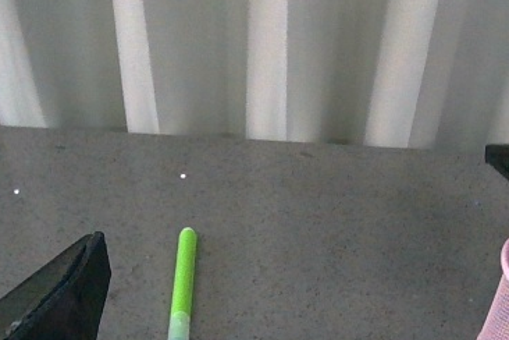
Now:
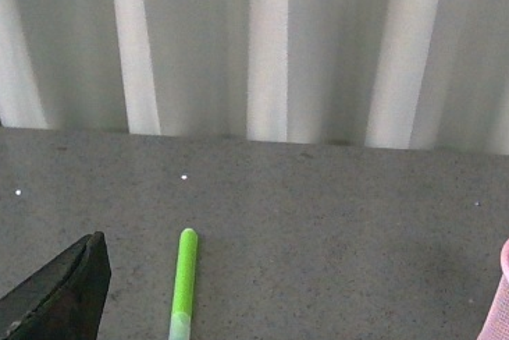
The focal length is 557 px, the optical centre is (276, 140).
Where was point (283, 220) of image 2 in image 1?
[282, 219]
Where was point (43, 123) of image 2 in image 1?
[42, 122]
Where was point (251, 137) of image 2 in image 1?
[250, 135]
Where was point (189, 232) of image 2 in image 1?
[188, 231]
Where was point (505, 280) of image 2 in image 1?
[505, 280]
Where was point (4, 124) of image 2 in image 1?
[2, 123]
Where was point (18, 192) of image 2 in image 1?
[17, 192]
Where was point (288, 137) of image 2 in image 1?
[287, 135]
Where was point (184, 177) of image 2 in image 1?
[183, 176]
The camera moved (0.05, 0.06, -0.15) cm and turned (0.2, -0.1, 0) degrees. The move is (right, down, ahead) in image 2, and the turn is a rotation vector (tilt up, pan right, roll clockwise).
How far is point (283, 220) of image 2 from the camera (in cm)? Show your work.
In image 1: (282, 219)
Lens distortion: small
Without the rotation = (282, 219) rotated by (-0.2, 0.1, 0) degrees = (283, 221)
Disparity in y = 221 - 220 = 1 px, too small to triangulate
Depth by eye ~ 54.6 cm
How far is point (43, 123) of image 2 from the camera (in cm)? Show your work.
In image 1: (42, 122)
Lens distortion: small
Without the rotation = (42, 122) rotated by (-0.2, 0.1, 0) degrees = (43, 124)
Disparity in y = 124 - 123 = 1 px, too small to triangulate
Depth by eye ~ 67.3 cm
